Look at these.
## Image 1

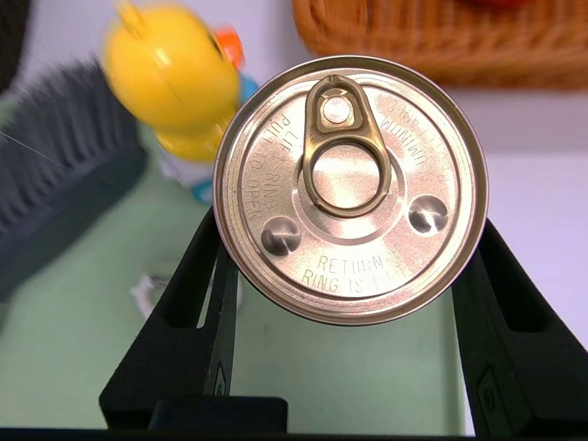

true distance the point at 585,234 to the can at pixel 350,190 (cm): 21.0
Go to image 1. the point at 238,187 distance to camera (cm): 10.3
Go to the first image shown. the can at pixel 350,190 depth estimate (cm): 10.0
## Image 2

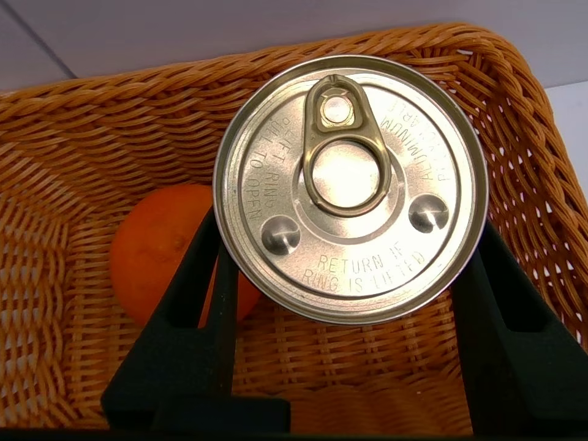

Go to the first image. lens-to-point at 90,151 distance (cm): 23.0
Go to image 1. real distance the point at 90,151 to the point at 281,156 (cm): 17.0
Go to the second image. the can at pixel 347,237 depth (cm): 9.7
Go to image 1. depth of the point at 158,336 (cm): 8.6
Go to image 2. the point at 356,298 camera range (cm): 9.4
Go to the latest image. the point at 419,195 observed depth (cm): 10.0
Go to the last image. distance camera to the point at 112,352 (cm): 23.0
